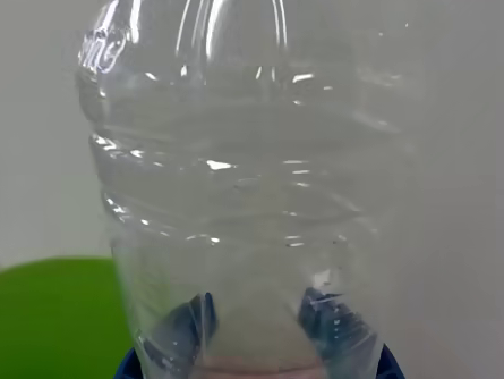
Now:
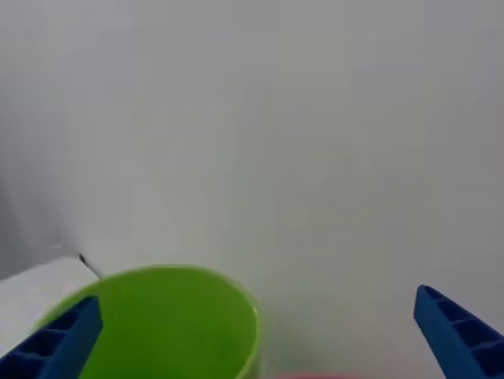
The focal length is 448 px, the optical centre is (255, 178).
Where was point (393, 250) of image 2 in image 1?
[316, 232]
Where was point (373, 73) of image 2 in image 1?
[297, 36]
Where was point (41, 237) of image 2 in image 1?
out of view
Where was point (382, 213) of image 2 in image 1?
[305, 193]
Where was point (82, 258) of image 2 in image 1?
out of view
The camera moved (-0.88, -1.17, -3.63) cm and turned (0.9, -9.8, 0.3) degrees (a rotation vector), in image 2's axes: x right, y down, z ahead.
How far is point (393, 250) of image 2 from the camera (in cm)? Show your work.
Same point in image 1: (316, 232)
Lens distortion: small
Without the rotation = (316, 232) rotated by (-0.9, 9.8, -0.3) degrees = (397, 241)
Parallax in y = 241 - 250 = -9 px, too small to triangulate
Depth by eye ≈ 33.4 cm
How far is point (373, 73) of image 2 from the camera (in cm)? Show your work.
Same point in image 1: (297, 36)
Lens distortion: small
Without the rotation = (297, 36) rotated by (-0.9, 9.8, -0.3) degrees = (375, 39)
Parallax in y = 39 - 73 = -34 px
Pixels from centre = 39 - 178 = -139 px
Depth = (focal length · move down - pixels from centre · move ahead) / parallax = (448 · (-1.17) - (-139) · (-3.63)) / (-34) = (-524.16 - 504.57) / (-34) = -1028.73 / (-34) = 30.3 cm
